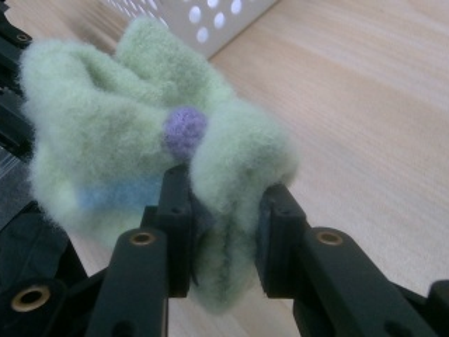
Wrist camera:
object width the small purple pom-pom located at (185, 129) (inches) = 0.4
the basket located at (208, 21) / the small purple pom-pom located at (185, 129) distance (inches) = 5.5
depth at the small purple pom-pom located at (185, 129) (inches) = 3.3
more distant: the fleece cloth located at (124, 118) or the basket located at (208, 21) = basket
